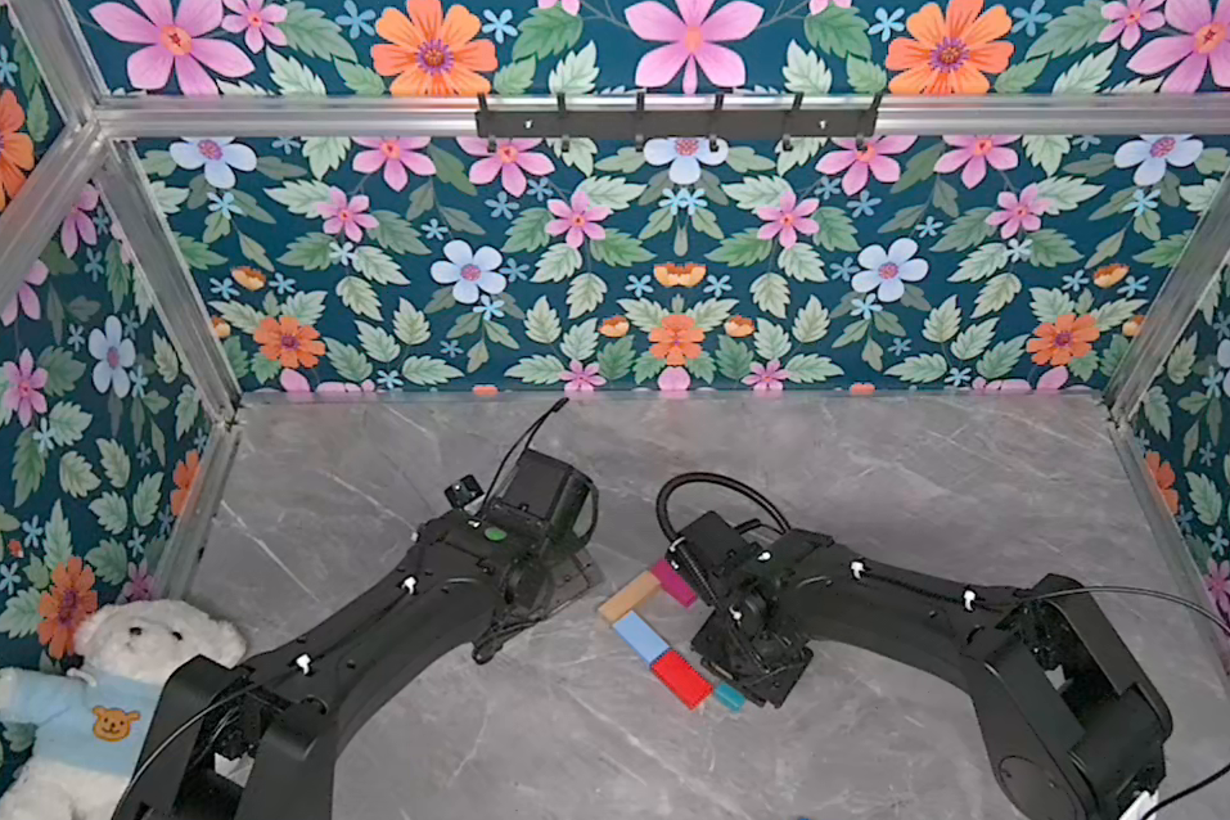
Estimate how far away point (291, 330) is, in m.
1.188
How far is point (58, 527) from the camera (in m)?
0.945
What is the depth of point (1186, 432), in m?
1.137
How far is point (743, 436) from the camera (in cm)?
119.2
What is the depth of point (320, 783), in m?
0.477
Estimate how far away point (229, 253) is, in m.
1.095
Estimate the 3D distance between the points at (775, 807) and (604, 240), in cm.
64.3
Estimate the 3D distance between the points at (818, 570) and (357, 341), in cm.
73.4
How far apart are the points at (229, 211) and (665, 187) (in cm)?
48.6
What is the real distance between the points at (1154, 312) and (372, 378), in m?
0.993
